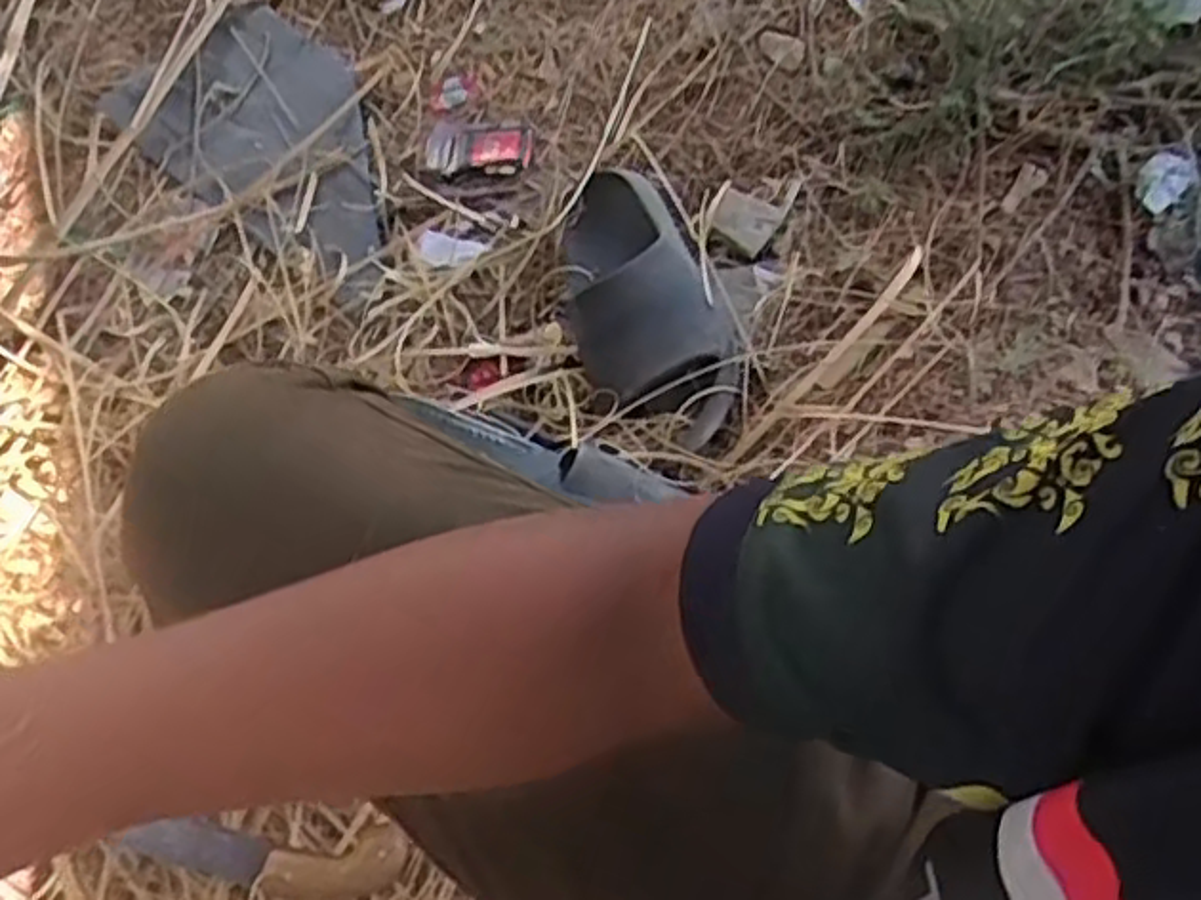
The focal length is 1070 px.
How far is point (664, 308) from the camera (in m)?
0.84
